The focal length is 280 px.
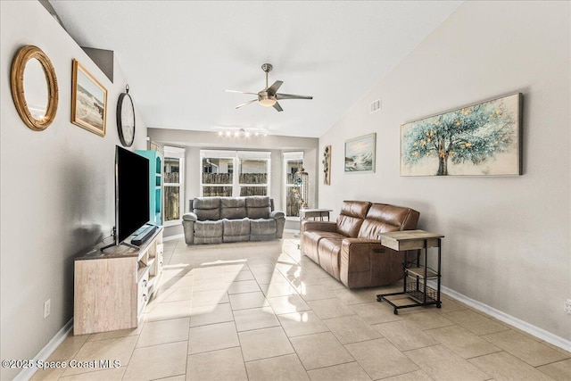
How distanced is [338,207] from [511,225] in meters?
3.45

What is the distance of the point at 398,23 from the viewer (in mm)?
3209

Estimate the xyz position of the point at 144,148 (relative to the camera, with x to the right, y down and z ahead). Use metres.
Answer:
(-2.78, -0.83, 5.45)

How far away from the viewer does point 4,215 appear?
1.56 m

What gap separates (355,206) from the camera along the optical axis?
14.8ft

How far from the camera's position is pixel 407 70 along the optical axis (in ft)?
12.5

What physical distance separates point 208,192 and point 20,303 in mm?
5388

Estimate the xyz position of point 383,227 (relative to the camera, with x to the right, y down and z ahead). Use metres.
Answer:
(1.28, 0.49, 3.62)

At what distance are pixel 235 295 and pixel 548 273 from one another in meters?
2.91

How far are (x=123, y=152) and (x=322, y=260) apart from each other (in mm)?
2753

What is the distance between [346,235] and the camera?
4461mm

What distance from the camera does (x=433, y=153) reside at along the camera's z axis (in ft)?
11.0

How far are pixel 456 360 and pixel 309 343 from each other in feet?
3.51

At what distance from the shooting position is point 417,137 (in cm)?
359

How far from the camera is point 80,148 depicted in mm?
2525

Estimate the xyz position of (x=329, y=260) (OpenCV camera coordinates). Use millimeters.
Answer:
(581, 927, 3621)

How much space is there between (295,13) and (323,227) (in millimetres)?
3172

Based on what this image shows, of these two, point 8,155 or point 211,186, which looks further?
point 211,186

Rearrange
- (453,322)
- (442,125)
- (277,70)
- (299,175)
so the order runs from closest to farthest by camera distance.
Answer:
(453,322) < (442,125) < (277,70) < (299,175)

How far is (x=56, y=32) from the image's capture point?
83.0 inches

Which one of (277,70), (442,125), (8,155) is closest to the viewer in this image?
(8,155)

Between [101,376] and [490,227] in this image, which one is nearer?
[101,376]

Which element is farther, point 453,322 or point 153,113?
point 153,113
